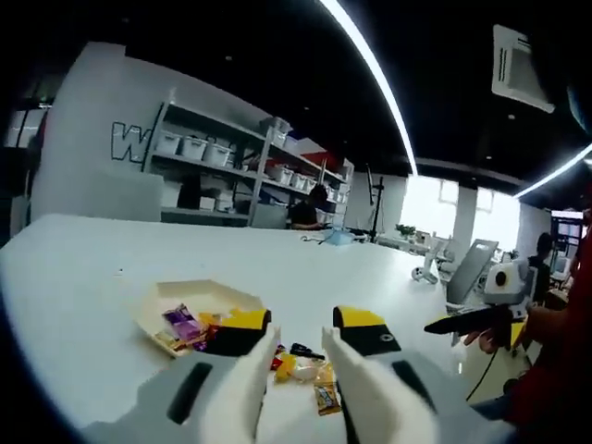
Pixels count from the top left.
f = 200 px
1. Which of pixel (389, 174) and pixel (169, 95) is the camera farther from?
pixel (389, 174)
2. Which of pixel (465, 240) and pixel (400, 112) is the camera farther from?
pixel (465, 240)
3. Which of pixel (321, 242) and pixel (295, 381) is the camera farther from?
pixel (321, 242)
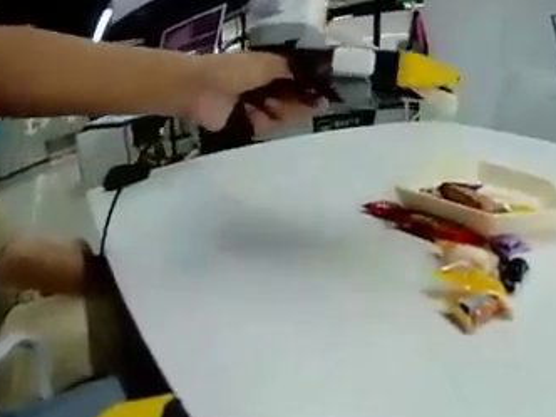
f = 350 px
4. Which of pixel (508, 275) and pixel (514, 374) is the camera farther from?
pixel (508, 275)
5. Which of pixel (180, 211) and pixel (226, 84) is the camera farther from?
pixel (180, 211)
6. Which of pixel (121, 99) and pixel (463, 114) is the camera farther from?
pixel (463, 114)
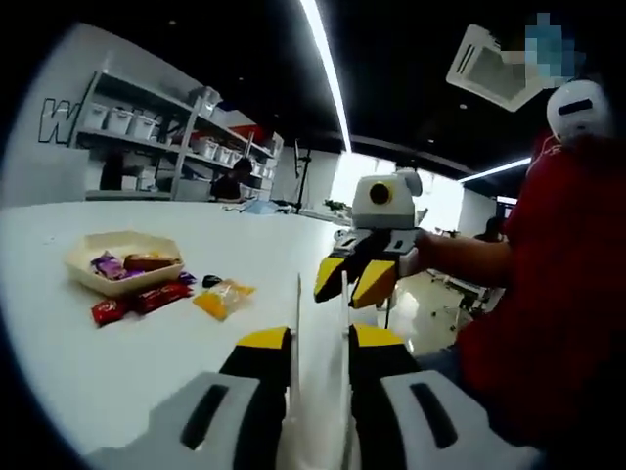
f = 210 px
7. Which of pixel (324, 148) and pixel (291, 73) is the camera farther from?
pixel (324, 148)
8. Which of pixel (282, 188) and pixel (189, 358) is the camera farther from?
pixel (282, 188)
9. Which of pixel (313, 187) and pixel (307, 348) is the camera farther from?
pixel (313, 187)
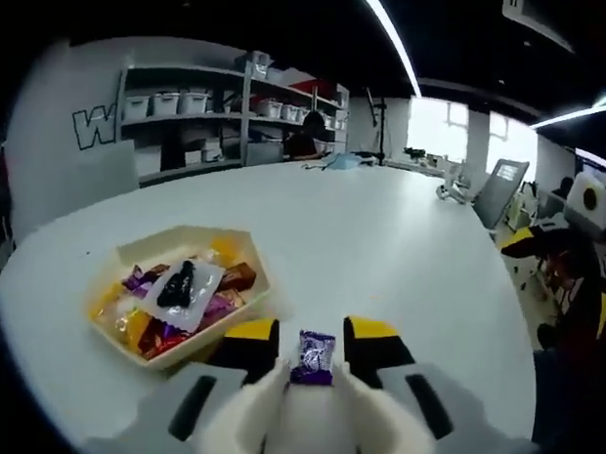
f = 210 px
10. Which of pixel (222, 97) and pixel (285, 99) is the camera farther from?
pixel (285, 99)
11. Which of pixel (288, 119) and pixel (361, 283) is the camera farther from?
pixel (288, 119)
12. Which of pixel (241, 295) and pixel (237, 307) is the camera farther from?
pixel (241, 295)
